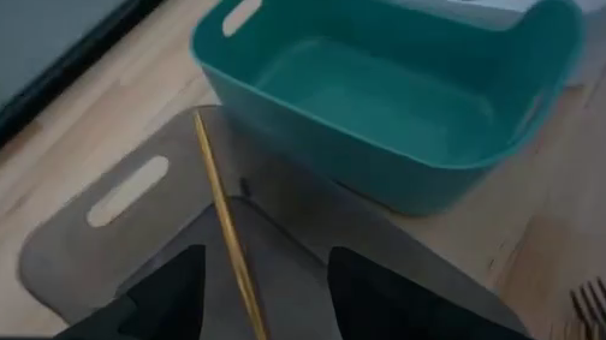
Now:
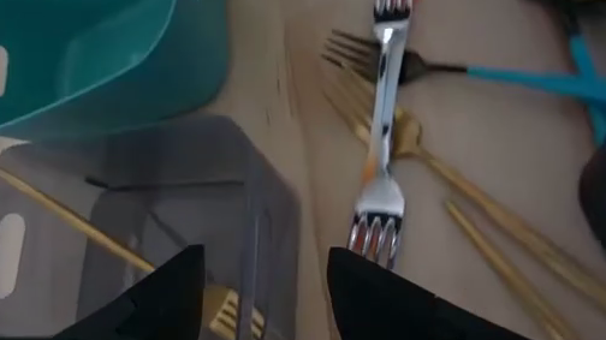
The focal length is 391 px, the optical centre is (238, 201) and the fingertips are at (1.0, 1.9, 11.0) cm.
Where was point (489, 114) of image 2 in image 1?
out of view
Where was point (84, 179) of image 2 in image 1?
[240, 177]
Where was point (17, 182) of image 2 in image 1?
[204, 138]
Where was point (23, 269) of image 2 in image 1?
[128, 212]
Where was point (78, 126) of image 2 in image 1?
[274, 130]
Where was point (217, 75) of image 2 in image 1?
[435, 205]
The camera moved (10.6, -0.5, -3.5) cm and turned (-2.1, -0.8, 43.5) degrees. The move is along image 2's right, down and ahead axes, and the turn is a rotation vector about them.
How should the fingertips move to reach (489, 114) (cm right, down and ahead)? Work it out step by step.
Same point in image 1: out of view, so can't triangulate
Depth ~ 19.4 cm
Right of the camera ~ 12.6 cm
Down from the camera ~ -4.4 cm
Offset = (right, down, depth) - fingertips = (12.6, -4.4, 19.4) - (1.0, 1.9, 11.0) = (11.6, -6.3, 8.4) cm
Between the fingers? no
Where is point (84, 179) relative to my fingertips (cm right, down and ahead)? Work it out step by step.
Same point in image 1: (240, 177)
Lens distortion: small
Without the rotation = (240, 177) rotated by (2.1, 0.8, -43.5) degrees = (223, 167)
Disparity in x = 223 - 84 = 139 px
Pixels from centre = 223 - 238 = -15 px
Depth = (focal length * move right - pixels from centre * move ahead) / disparity = (391 * 10.6 - (-15) * (-3.5)) / 139 = (4144.6 - 52.5) / 139 = 4092.1 / 139 = 29.4 cm
Right of the camera = (x - centre x) * depth / focal length = (84 - 238) * 29.4 / 391 = -11.6 cm
Down from the camera = (y - centre y) * depth / focal length = (179 - 201) * 29.4 / 391 = -1.7 cm
Offset = (right, down, depth) - fingertips = (-11.6, -1.7, 29.4) - (1.0, 1.9, 11.0) = (-12.6, -3.6, 18.4) cm
Between the fingers? no
